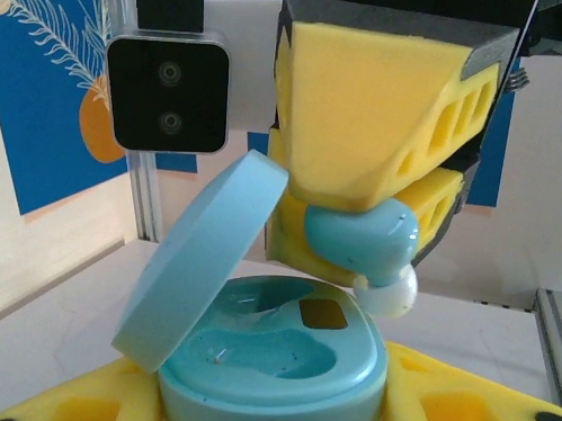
What is the distance between the camera and the point at (135, 197)? (in centimetres) Just the number.
91
whats closer to the camera the point at (201, 381) or the point at (481, 336)
point at (201, 381)
Is the point at (499, 55) or is the point at (187, 399) the farther one from the camera?
point at (499, 55)
Now determine: the point at (231, 409) or the point at (23, 241), which is farther from the camera?
point at (23, 241)
